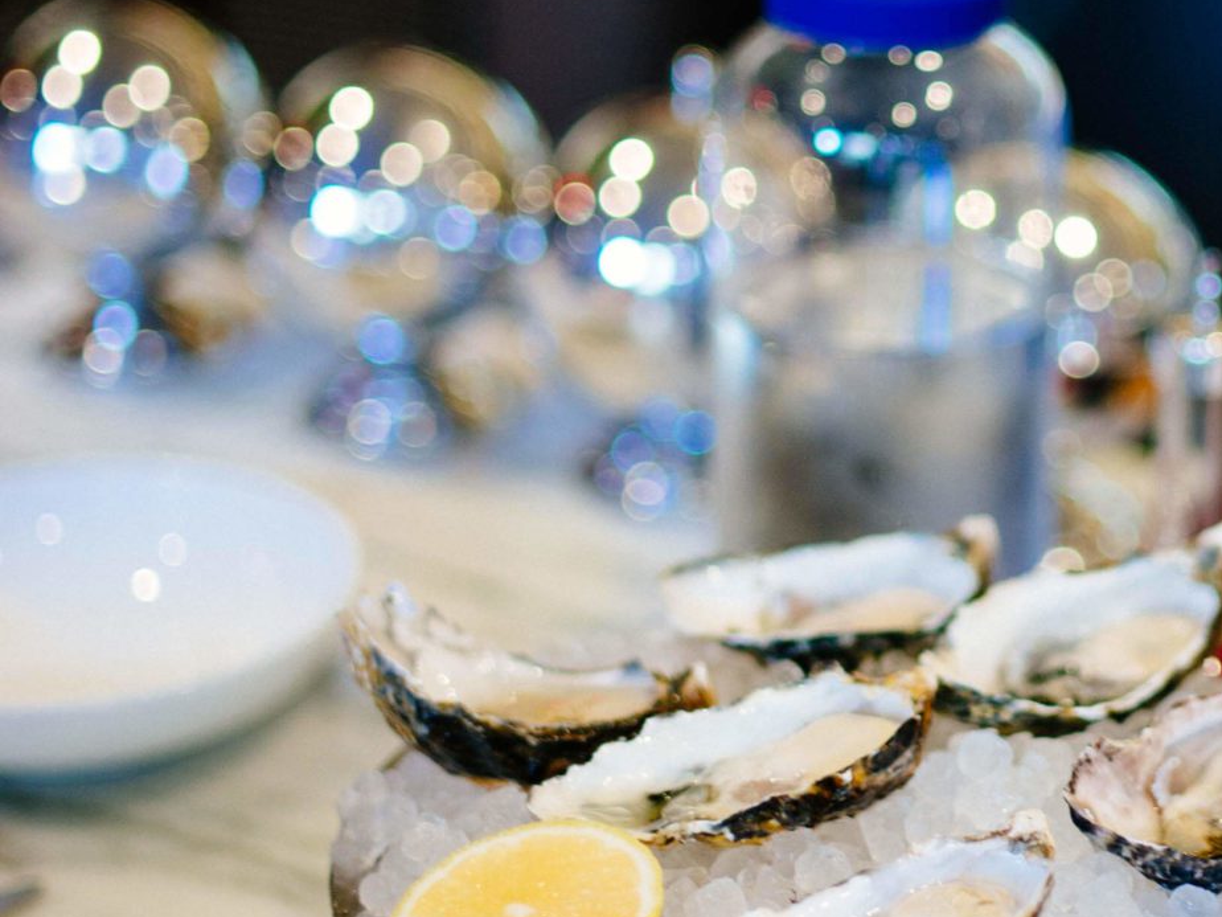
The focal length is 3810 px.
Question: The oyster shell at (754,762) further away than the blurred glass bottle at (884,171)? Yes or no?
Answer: No

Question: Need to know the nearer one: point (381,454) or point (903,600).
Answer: Point (903,600)

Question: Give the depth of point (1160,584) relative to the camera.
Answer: About 97 centimetres

